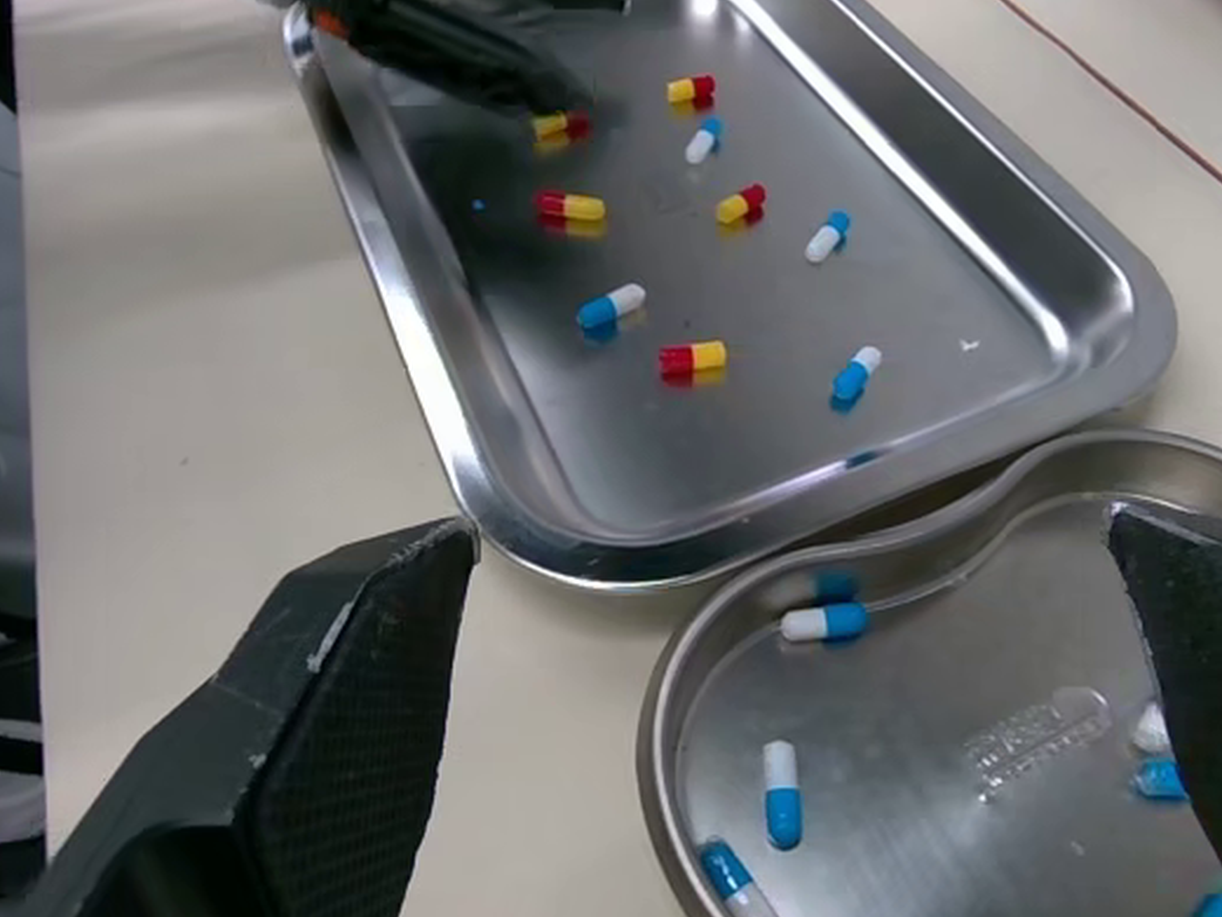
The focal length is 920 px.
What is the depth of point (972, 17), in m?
0.385
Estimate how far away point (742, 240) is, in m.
0.303
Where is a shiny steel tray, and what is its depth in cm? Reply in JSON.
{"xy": [1016, 317], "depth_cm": 28.3}
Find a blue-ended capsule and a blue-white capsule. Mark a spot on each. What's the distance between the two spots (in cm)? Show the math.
Blue-ended capsule: pixel (829, 622), depth: about 21.6 cm
Blue-white capsule: pixel (782, 772), depth: about 19.7 cm
Difference in the image plane: about 3.2 cm
Depth difference = 21.6 - 19.7 = 1.9 cm
Straight-line distance = sqrt(difference in the image plane^2 + depth difference^2) = sqrt(3.2^2 + 1.9^2) = 3.7 cm
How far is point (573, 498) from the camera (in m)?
0.239
